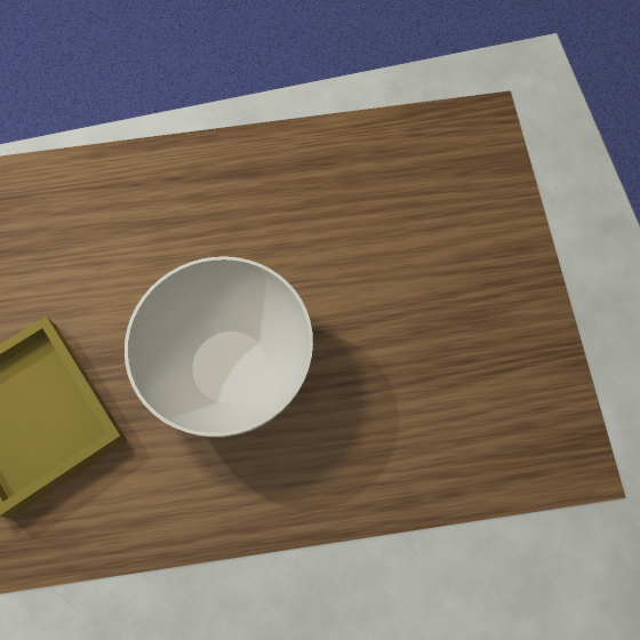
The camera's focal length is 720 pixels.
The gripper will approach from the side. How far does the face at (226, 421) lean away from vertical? 36°
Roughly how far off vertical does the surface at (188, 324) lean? 40°
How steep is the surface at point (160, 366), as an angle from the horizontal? 55°
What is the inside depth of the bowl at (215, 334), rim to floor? 6 centimeters
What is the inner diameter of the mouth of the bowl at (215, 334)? 12 centimeters
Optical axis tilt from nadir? 20°
